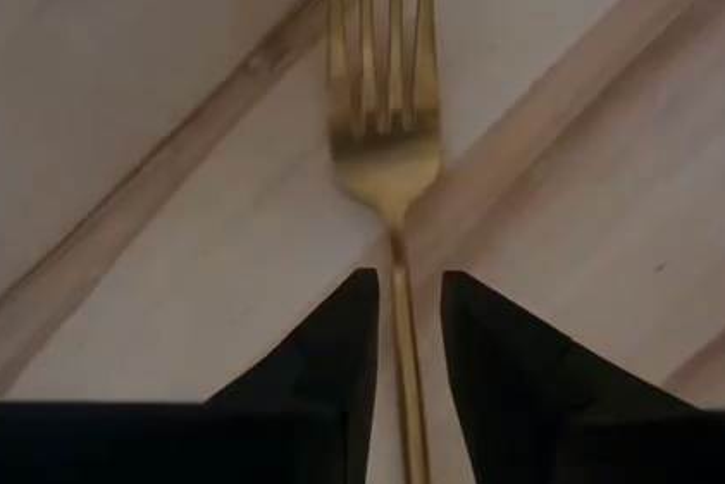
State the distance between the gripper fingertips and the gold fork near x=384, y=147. Around 3.9 centimetres.
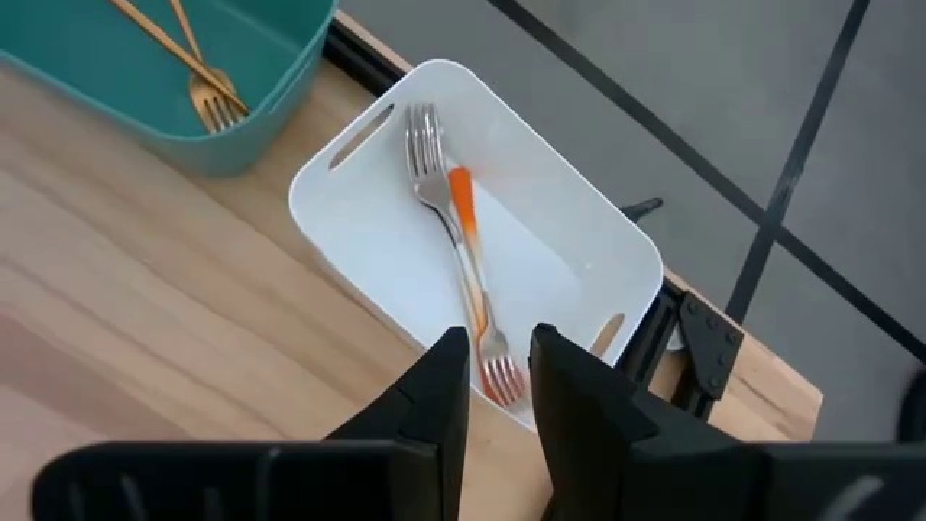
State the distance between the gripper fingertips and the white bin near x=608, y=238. Around 21.6 centimetres.
